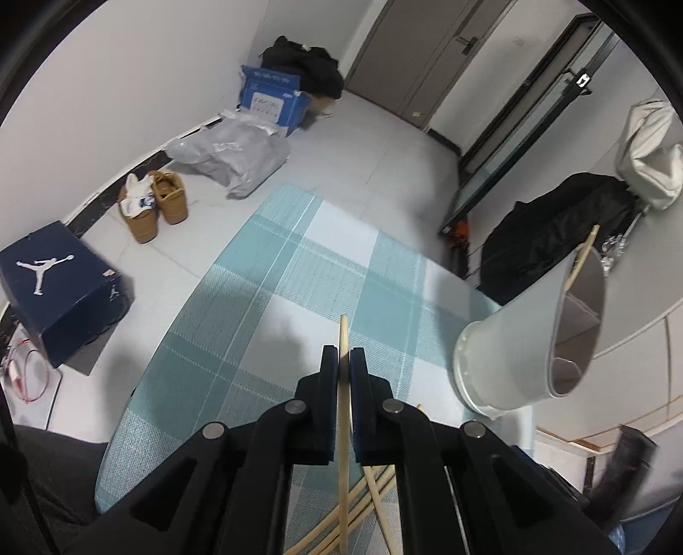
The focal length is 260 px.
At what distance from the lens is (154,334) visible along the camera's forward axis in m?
0.517

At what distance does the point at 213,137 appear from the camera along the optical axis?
0.724 meters

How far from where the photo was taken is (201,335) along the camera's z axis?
0.590 feet

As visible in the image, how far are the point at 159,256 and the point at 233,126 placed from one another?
578mm

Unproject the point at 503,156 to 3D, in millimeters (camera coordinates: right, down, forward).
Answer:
(830, -691, 1021)

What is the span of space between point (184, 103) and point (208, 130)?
0.513ft

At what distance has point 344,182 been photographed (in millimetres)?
1075

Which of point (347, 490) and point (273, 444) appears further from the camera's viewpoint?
point (347, 490)

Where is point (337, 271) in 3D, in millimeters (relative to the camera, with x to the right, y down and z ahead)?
(-3, -20, 259)

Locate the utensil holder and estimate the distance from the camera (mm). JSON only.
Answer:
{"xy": [529, 342], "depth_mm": 167}

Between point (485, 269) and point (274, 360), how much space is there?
61.8 centimetres

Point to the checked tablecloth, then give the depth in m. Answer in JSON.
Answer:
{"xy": [299, 290], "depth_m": 0.233}

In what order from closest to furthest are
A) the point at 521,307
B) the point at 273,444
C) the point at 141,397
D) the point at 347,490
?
the point at 273,444, the point at 347,490, the point at 141,397, the point at 521,307

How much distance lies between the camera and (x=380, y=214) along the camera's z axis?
41.45 inches

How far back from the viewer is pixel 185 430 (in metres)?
0.142

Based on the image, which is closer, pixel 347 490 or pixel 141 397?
pixel 347 490

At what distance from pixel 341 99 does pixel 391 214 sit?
1.358 metres

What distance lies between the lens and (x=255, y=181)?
2.561 ft

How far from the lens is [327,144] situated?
1.208 m
